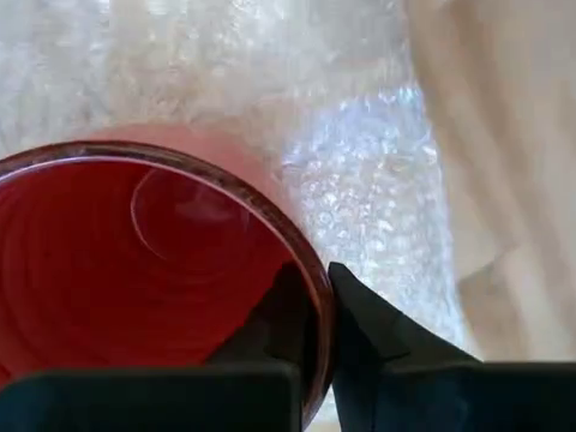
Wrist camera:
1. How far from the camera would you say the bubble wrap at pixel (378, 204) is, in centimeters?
17.8 centimeters.
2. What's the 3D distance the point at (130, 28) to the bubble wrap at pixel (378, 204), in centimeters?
12.4 centimeters.
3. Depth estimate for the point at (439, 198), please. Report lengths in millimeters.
180 millimeters.
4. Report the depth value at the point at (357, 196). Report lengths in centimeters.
17.6 centimeters.
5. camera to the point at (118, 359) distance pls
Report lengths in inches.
4.7 inches.
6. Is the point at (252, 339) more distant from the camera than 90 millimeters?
Nope.
